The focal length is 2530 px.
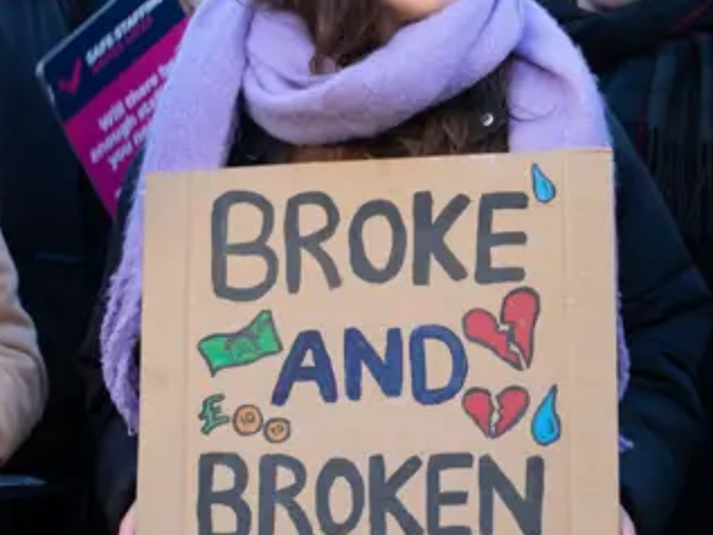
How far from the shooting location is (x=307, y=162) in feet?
12.0

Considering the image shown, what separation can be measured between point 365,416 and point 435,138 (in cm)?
47

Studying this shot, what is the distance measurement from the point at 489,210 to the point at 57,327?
5.84ft

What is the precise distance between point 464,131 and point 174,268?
0.48m

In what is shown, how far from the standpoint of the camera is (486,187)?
3538 millimetres

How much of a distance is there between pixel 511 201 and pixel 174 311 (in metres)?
0.50

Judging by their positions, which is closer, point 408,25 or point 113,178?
point 408,25

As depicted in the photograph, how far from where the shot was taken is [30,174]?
5183 mm

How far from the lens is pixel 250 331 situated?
3.54 meters

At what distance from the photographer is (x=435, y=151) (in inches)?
147

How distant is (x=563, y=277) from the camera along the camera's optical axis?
350 centimetres

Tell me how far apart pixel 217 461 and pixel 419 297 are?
361 mm

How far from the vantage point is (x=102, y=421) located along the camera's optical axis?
12.8 ft

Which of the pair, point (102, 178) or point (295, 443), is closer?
point (295, 443)

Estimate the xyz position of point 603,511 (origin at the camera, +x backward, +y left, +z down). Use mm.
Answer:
(-3411, -333, 328)

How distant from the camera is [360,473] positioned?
137 inches

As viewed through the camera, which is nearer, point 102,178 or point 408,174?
point 408,174

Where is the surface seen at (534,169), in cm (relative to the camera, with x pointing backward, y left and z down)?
(-353, -25, -14)

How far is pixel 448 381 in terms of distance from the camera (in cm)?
350

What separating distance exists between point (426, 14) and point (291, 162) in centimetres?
30

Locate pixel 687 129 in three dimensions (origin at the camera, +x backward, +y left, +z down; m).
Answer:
(-4.32, -0.57, -0.24)
